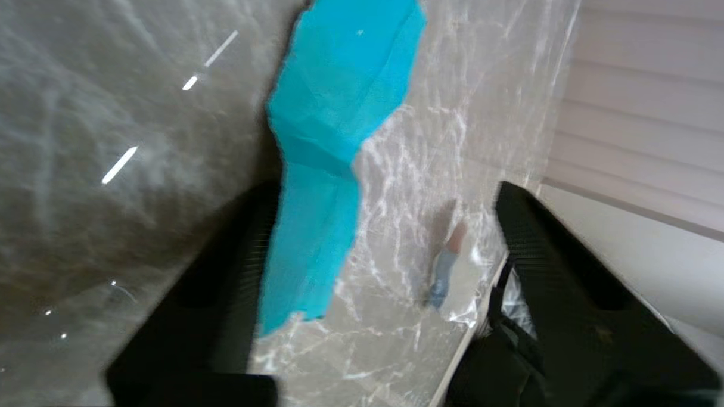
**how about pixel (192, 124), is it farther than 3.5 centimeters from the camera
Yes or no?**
Yes

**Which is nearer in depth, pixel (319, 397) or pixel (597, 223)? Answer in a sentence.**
Of pixel (319, 397) and pixel (597, 223), the lower depth value goes to pixel (319, 397).

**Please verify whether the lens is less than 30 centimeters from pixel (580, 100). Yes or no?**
No

